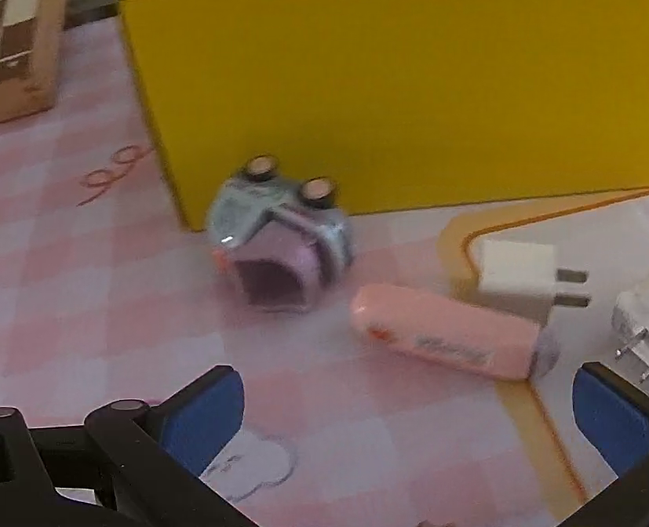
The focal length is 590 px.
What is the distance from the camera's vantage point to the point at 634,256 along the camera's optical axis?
0.235m

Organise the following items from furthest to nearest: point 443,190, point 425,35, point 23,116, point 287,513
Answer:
point 23,116, point 443,190, point 425,35, point 287,513

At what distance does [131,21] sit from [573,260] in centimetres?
20.5

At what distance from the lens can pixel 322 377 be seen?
216 millimetres

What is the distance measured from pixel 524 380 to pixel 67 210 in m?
0.246

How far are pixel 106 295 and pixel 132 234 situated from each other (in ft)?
0.126

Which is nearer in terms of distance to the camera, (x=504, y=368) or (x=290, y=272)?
(x=504, y=368)

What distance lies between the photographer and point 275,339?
23.0 centimetres

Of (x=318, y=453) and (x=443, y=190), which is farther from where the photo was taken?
(x=443, y=190)

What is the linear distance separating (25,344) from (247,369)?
0.109 m

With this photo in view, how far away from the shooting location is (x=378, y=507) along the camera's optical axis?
179mm

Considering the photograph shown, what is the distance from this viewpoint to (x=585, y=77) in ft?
0.703

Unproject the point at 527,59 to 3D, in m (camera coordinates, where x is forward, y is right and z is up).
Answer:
(0.209, 0.078, 0.080)

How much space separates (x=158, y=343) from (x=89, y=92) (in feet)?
0.788

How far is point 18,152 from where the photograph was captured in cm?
34.8

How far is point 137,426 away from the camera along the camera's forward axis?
95 millimetres

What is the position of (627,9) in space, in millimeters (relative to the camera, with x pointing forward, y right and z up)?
(190, 115, 99)

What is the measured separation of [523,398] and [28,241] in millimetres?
254

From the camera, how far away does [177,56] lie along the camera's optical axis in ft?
0.682

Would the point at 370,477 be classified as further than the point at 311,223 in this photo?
No

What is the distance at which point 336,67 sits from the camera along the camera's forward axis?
213 mm

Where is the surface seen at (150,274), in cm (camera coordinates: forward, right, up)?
(26.2, -8.0, -0.5)

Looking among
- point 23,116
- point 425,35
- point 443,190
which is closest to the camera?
point 425,35
